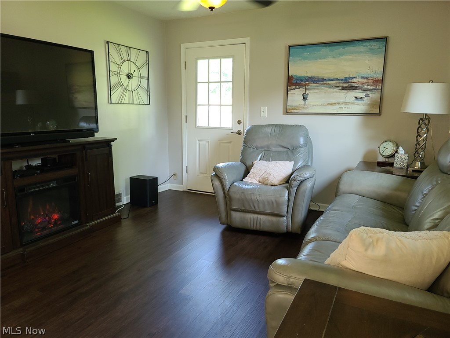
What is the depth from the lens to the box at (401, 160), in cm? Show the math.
Edge pixels: (401, 154), (401, 168)
Actual size across the line of sight: about 14.6 cm
Apparent size = 168 - 154 = 14 px
Focal length: about 320 px
Depth = focal length * actual size / apparent size = 320 * 14.6 / 14 = 333.7 cm
